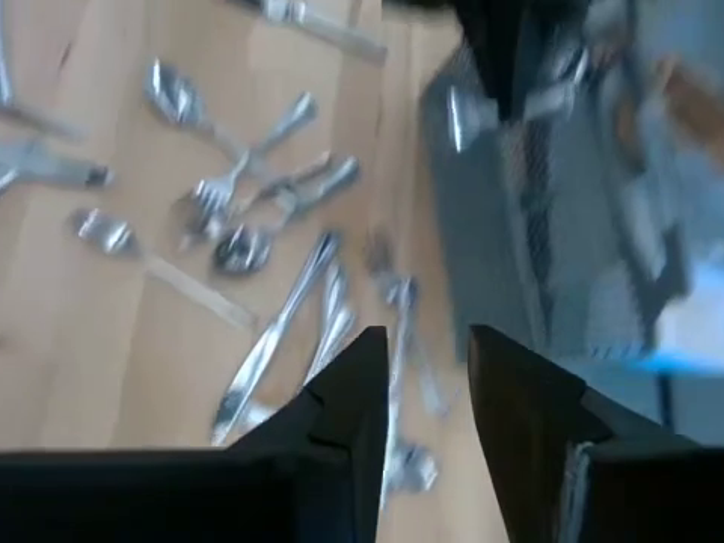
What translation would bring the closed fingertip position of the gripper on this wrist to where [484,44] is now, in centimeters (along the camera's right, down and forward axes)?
(5.8, -15.2, 17.7)

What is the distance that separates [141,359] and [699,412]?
199.9cm

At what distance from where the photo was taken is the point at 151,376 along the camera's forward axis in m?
0.396

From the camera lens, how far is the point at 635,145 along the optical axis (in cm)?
38.2

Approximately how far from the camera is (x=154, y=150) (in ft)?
1.427

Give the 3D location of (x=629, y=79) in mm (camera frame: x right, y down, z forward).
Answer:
(216, -155, 383)

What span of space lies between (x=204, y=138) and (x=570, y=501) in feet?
1.488

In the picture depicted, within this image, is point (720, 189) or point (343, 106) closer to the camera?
point (343, 106)

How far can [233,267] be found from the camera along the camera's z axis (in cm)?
43.5

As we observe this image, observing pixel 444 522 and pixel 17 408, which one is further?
pixel 444 522

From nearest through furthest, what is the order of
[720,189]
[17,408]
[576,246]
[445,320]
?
[17,408] < [576,246] < [445,320] < [720,189]

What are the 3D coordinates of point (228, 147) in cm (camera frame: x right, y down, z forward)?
(-12.3, -11.6, 45.8)

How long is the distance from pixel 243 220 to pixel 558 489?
1.357 feet

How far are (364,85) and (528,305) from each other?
0.298 metres

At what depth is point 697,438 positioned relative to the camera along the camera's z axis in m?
1.708

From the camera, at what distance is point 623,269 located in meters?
0.398

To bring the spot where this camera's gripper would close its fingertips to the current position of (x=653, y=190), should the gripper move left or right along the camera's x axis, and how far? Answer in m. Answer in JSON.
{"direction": "right", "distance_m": 0.212}

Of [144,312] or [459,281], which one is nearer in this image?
[144,312]

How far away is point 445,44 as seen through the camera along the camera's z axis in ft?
1.901

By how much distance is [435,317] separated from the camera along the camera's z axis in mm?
496

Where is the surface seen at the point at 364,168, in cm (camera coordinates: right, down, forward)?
(0.3, -10.6, 50.4)

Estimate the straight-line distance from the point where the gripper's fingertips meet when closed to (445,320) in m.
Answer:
0.398

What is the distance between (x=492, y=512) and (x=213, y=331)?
1.039 feet

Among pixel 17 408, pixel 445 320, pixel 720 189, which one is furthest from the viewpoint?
pixel 720 189

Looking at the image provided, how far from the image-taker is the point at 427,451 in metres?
0.462

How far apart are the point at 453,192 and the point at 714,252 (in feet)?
5.763

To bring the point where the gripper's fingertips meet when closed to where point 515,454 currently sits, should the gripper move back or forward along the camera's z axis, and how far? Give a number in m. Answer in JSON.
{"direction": "back", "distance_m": 0.031}
